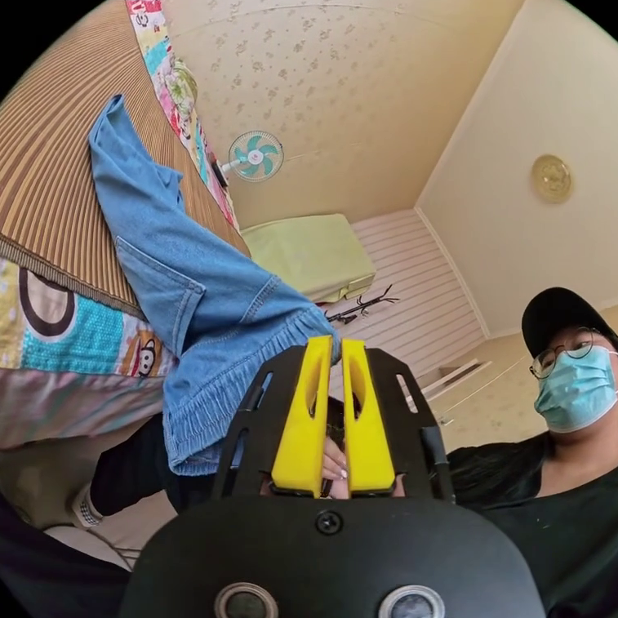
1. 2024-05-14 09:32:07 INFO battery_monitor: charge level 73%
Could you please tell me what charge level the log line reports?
The log line reports a charge level of 73%.
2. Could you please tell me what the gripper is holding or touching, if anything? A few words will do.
Blue denim clothing
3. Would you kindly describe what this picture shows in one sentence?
A gripper with yellow fingers is at a piece of blue denim clothing that hangs over the edge of a bed, while a person in a black cap, glasses and a face mask is at the right of a room with patterned wallpaper.
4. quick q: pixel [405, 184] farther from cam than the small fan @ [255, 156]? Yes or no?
yes
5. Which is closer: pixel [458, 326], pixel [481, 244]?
pixel [481, 244]
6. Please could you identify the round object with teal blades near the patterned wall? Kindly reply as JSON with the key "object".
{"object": "fan"}
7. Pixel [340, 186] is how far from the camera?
~2.40 meters
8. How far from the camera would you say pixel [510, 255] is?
~1.91 meters
